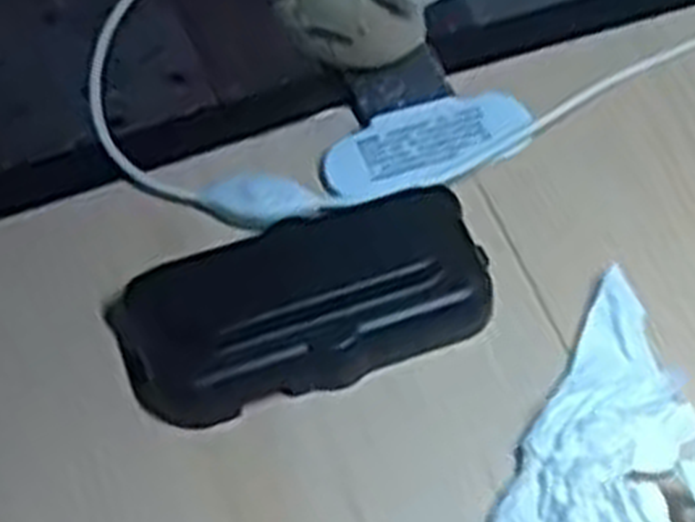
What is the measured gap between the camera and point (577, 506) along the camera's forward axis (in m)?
0.35

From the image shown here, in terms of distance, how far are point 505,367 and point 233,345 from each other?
0.268 feet

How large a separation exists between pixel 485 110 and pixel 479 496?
139 millimetres

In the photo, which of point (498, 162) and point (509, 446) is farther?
point (498, 162)

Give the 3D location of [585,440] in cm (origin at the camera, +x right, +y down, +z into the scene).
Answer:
(6.7, 5.1, 35.7)

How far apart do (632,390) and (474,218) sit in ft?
0.26

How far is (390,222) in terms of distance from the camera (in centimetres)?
39.9

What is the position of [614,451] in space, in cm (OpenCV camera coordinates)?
(7.6, 5.4, 35.7)

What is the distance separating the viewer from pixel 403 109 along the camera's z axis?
1.424 ft

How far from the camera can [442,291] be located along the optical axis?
38.5cm

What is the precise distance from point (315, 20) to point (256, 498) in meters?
0.15

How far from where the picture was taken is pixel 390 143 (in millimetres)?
429

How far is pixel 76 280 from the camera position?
1.341 ft

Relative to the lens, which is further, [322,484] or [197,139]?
[197,139]

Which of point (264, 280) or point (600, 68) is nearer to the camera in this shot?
point (264, 280)

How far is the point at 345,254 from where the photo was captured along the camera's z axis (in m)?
0.39

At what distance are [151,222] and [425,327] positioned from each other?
0.10m

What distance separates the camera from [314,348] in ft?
1.24

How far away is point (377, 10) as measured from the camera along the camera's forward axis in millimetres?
410

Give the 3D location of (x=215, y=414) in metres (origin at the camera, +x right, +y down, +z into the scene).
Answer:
(-0.038, 0.045, 0.379)

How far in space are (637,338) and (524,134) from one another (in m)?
0.09
